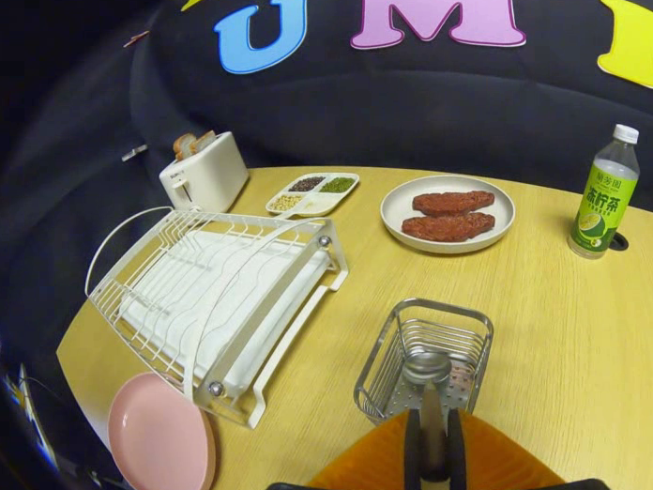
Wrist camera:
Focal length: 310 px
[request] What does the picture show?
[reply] A gripper reaches into a metal wire basket on a wooden table that also holds a dish rack, a toaster, plates of food and a bottled drink.
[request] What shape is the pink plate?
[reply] The pink plate is round.
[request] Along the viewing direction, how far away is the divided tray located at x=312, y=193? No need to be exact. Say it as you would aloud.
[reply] five hundred sixty-eight millimetres
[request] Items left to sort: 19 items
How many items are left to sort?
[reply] There are 19 items left to sort.
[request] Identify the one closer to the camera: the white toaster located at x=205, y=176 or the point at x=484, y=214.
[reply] the point at x=484, y=214
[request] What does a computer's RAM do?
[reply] RAM temporarily holds the data and programs that the computer is using.
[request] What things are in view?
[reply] Toaster, dish rack, divided tray, plates, meat patties, wire basket, bottle, table, colourful letters.
